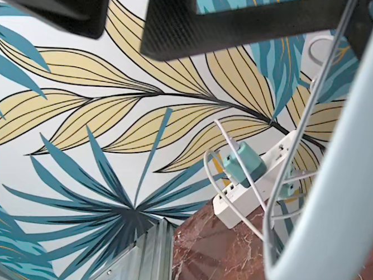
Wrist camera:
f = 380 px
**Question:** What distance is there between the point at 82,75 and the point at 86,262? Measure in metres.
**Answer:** 0.344 m

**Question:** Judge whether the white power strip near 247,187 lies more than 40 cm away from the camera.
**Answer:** Yes

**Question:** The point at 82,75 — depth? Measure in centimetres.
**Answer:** 64.3 cm

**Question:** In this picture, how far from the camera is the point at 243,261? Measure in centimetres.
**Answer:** 45.6 cm

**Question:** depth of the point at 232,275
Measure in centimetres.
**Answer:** 45.4 cm

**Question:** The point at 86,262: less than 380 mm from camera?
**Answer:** No

